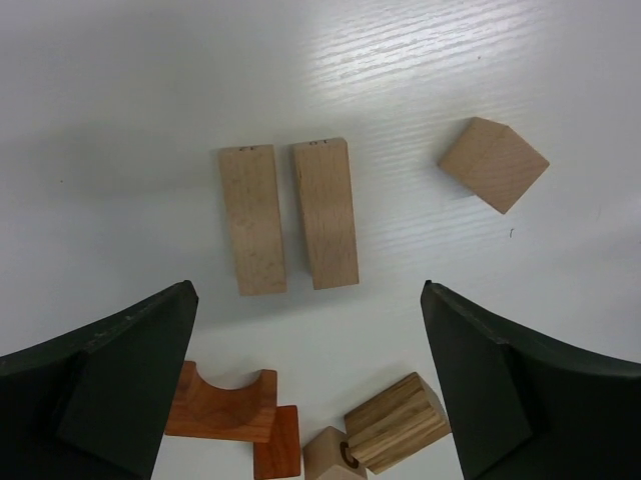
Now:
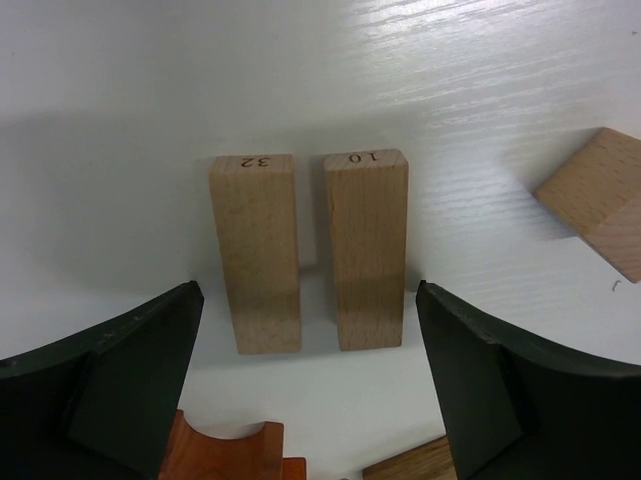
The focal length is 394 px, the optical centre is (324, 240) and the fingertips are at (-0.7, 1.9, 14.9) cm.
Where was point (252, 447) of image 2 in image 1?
[251, 396]
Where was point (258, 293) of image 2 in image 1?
[252, 242]
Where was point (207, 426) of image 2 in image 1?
[215, 376]
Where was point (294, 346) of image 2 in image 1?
[281, 287]
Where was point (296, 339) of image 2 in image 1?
[282, 280]
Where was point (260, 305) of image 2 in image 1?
[254, 252]
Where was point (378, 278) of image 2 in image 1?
[335, 224]
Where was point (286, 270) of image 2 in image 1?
[272, 223]
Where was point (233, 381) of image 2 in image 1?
[235, 332]
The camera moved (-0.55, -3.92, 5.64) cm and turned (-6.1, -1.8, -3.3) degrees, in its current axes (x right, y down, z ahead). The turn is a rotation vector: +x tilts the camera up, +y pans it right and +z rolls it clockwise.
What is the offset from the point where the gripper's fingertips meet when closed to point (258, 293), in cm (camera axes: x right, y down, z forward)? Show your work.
Same point in image 1: (252, 242)
Lens distortion: small
With the camera's turn undone = (252, 242) rotated by (6.1, 1.8, 3.3) degrees = (266, 196)
Parallax in y = 196 - 293 = -97 px
Pixels from centre = 196 - 240 = -44 px
Depth = (focal length × move down - pixels from centre × move ahead) / parallax = (394 × (-3.92) - (-44) × 5.64) / (-97) = (-1544.48 - (-248.16)) / (-97) = -1296.32 / (-97) = 13.4 cm
Right of the camera = (x - centre x) × depth / focal length = (258 - 324) × 13.4 / 394 = -2.2 cm
Down from the camera = (y - centre y) × depth / focal length = (293 - 240) × 13.4 / 394 = 1.8 cm
Offset = (right, down, depth) - fingertips = (-2.2, 1.8, 13.4) - (-0.7, 1.9, 14.9) = (-1.5, -0.1, -1.5) cm
If I closed now, would that point be between the fingertips? maybe
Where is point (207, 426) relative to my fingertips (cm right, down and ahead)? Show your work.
Same point in image 1: (215, 376)
Lens distortion: small
With the camera's turn undone = (215, 376) rotated by (6.1, 1.8, 3.3) degrees = (225, 324)
Parallax in y = 324 - 426 = -102 px
Pixels from centre = 324 - 240 = 84 px
Depth = (focal length × move down - pixels from centre × move ahead) / parallax = (394 × (-3.92) - 84 × 5.64) / (-102) = (-1544.48 - 473.76) / (-102) = -2018.24 / (-102) = 19.8 cm
Right of the camera = (x - centre x) × depth / focal length = (207 - 324) × 19.8 / 394 = -5.9 cm
Down from the camera = (y - centre y) × depth / focal length = (426 - 240) × 19.8 / 394 = 9.3 cm
Offset = (right, down, depth) - fingertips = (-5.9, 9.3, 19.8) - (-0.7, 1.9, 14.9) = (-5.2, 7.4, 4.9) cm
If I closed now, would that point be between the fingertips? no
